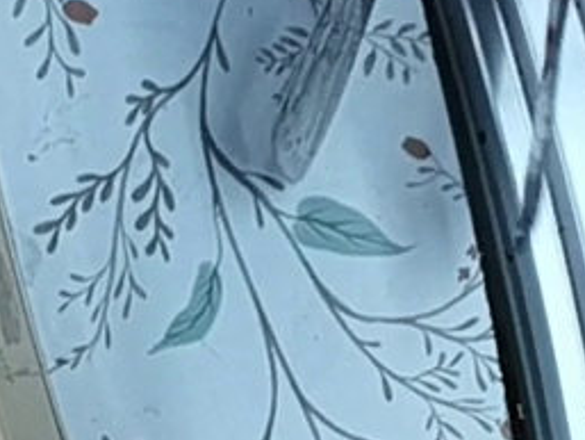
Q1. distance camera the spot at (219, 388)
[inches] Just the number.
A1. 8.0

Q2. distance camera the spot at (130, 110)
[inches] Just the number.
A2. 8.2

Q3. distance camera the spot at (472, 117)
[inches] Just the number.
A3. 8.8

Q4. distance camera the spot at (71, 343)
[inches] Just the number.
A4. 7.8

